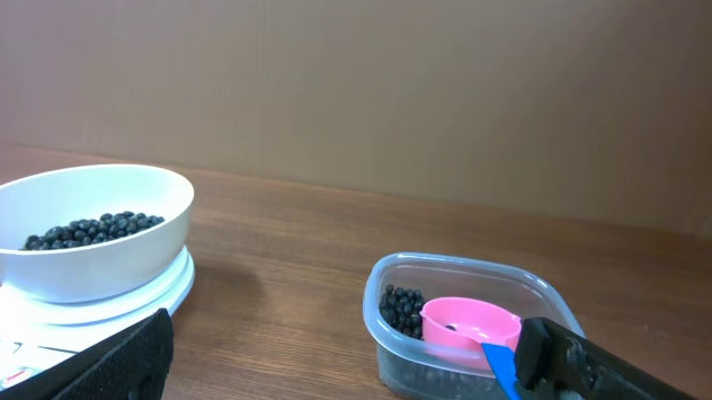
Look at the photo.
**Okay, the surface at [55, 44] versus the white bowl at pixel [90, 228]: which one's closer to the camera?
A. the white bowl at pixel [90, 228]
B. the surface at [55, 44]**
A

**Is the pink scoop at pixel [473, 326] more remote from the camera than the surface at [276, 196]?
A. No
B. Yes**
A

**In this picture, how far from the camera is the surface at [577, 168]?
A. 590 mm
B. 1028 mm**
A

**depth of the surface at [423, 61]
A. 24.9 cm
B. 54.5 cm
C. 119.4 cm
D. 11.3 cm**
B

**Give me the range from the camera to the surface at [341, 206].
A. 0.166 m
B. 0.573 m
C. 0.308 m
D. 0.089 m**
B

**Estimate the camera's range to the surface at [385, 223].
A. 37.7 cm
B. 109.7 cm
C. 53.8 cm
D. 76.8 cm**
C

